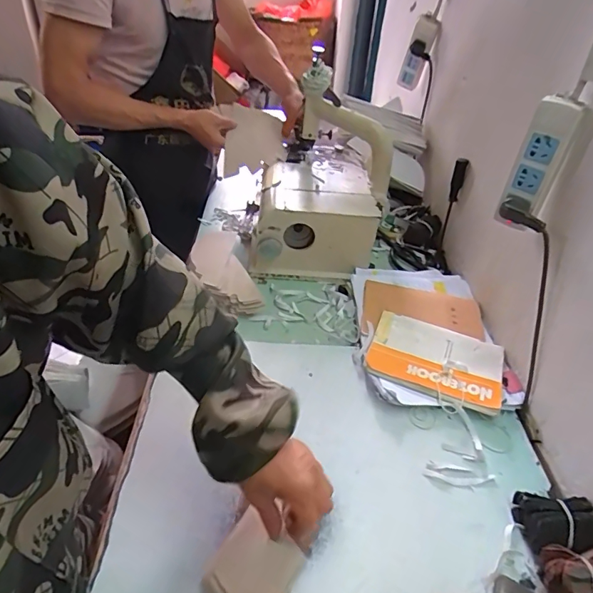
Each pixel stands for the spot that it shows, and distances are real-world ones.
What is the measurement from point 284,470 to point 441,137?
1.039 meters

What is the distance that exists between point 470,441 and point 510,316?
325mm

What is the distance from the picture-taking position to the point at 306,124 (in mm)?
963

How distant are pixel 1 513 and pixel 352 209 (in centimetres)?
70.2

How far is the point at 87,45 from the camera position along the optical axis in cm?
80.4

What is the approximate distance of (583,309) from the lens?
61.6 cm

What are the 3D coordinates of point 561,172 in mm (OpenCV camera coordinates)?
(369, -173, 635)

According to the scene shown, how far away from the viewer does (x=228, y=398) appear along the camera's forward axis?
1.378 feet

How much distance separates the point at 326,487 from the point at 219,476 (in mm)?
107

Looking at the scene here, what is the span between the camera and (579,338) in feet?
2.058

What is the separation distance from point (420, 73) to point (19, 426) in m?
1.144

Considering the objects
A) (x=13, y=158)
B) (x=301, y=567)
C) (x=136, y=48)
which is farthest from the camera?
(x=136, y=48)

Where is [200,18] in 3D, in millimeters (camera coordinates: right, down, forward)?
(-199, -577, 943)

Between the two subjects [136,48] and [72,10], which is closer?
[72,10]

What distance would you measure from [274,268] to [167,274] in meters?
0.486

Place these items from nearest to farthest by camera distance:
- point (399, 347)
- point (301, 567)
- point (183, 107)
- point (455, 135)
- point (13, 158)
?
point (13, 158)
point (301, 567)
point (399, 347)
point (183, 107)
point (455, 135)

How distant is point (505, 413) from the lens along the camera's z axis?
0.662 meters

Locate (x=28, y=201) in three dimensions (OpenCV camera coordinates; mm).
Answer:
(-168, -60, 284)

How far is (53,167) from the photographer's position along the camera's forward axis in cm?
30.4

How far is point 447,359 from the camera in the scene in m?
0.710

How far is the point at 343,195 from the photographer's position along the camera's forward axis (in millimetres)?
880

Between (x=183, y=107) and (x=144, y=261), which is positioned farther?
(x=183, y=107)

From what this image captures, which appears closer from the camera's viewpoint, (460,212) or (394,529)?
(394,529)
